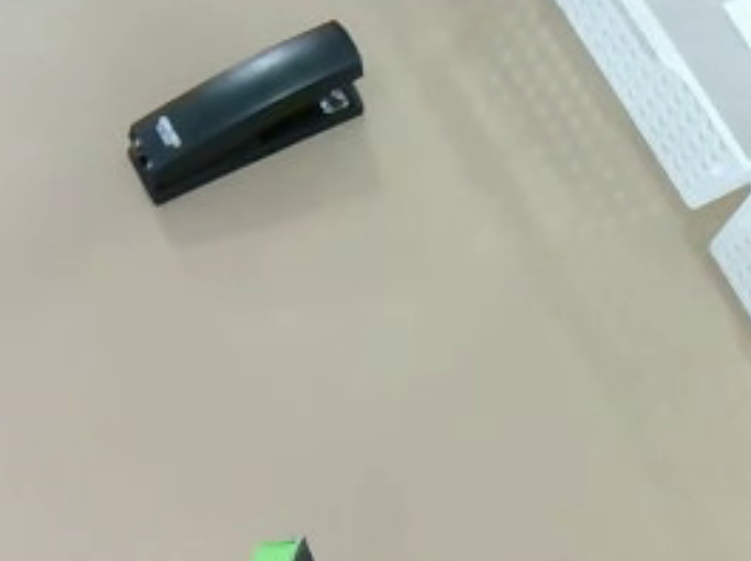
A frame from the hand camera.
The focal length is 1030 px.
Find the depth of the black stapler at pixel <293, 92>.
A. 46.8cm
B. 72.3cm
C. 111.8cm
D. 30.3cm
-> A
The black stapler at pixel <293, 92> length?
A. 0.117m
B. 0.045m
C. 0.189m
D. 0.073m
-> A
